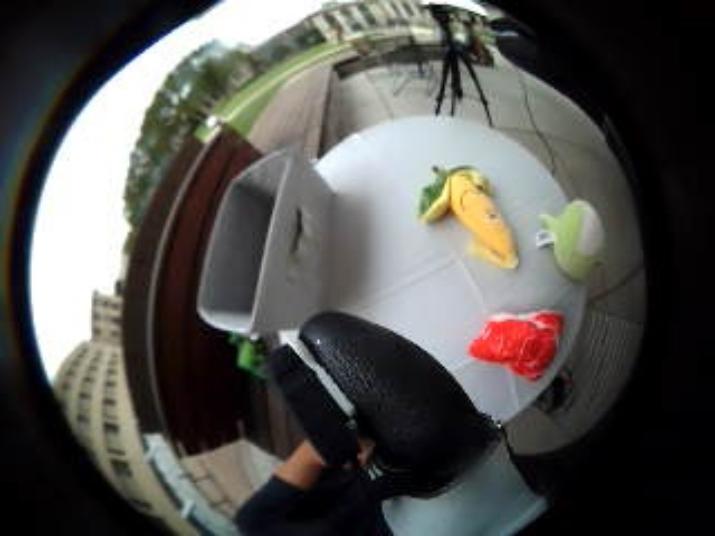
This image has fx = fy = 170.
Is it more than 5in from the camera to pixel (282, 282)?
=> yes
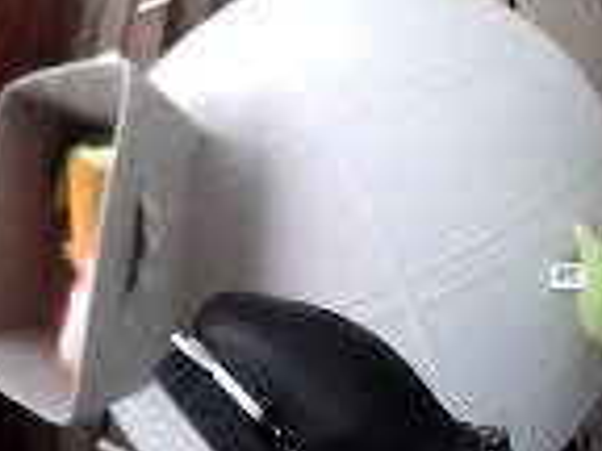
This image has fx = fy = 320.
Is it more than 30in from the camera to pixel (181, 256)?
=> no
